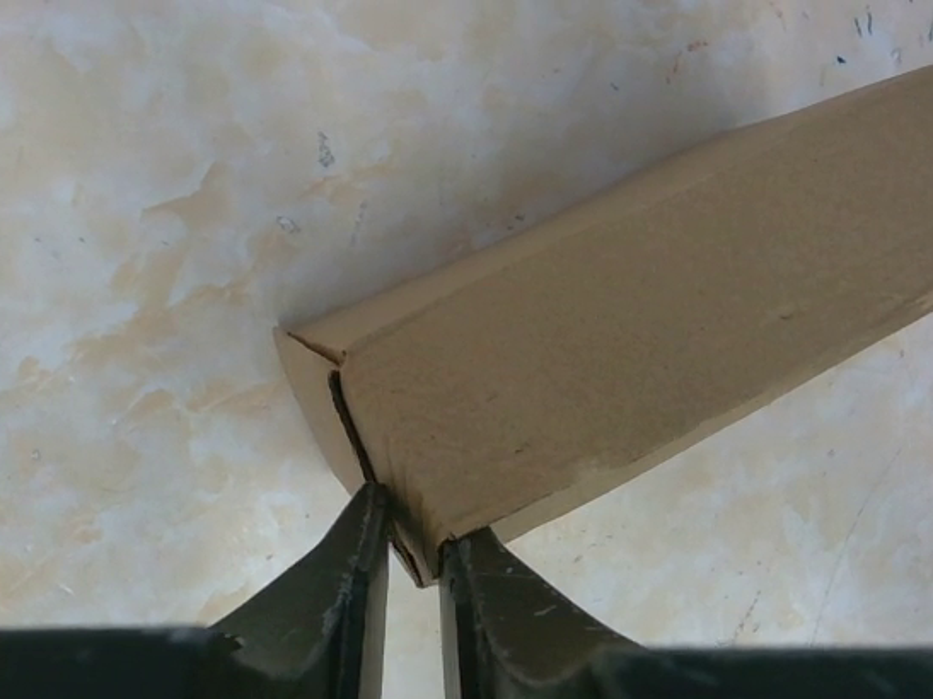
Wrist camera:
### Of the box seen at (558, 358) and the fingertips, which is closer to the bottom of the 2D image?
the fingertips

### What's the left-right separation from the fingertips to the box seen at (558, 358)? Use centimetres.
right by 2.7

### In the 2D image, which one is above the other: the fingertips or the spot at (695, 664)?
the fingertips

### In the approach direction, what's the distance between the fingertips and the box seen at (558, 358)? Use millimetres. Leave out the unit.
14

